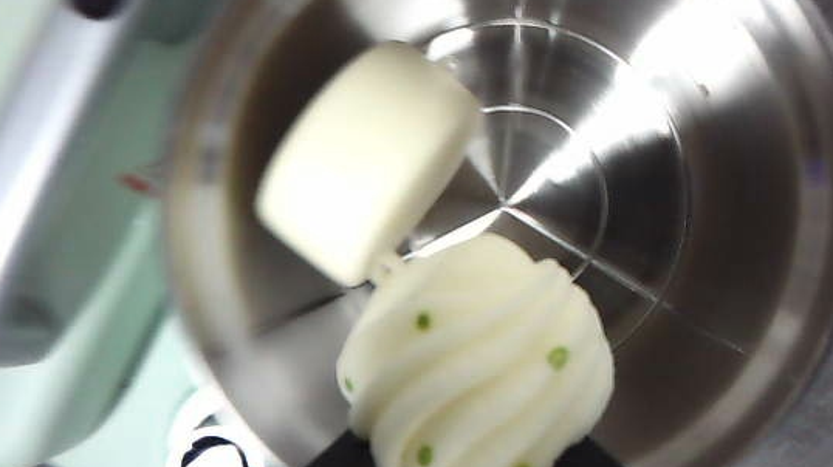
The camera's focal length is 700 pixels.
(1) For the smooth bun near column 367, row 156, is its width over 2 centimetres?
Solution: Yes
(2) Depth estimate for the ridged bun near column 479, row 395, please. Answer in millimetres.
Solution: 100 millimetres
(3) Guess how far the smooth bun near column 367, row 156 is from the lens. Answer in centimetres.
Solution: 16.5 centimetres
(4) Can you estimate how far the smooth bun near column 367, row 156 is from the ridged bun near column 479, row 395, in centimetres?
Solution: 8.2 centimetres
